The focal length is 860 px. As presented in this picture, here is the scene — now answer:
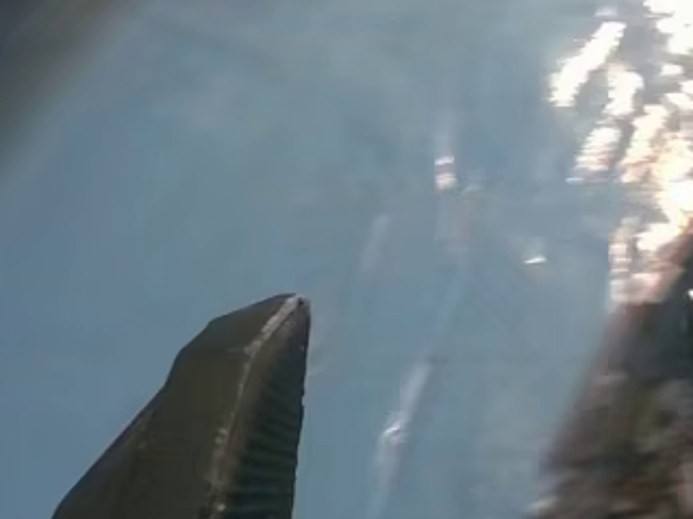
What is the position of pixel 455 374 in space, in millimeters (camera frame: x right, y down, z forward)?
(36, 38, 280)

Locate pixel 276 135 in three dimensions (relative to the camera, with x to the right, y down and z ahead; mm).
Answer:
(-33, -59, 412)

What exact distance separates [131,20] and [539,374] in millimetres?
399

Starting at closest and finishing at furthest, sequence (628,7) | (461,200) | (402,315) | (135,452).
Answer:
(135,452) → (402,315) → (461,200) → (628,7)

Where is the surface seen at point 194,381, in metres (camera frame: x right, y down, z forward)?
(-0.014, 0.011, 0.080)

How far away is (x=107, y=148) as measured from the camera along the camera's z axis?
0.445 m

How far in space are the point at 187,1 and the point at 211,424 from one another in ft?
1.708

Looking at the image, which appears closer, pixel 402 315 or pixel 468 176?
pixel 402 315

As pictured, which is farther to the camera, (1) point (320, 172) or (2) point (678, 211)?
(1) point (320, 172)

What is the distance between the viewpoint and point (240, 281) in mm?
340

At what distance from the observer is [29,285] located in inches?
14.81

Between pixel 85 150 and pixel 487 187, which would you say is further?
pixel 85 150

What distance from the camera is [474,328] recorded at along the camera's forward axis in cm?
29.1

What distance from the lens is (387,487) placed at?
256 millimetres

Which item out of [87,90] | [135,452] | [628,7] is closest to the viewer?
[135,452]

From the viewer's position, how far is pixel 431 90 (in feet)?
1.331

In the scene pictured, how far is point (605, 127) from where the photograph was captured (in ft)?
1.154

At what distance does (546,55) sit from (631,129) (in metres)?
0.074

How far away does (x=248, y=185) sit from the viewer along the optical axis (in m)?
0.388

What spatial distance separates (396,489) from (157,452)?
192 mm

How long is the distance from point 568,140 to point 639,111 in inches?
1.33

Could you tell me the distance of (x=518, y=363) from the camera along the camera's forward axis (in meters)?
0.276

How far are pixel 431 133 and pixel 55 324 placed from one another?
0.585ft
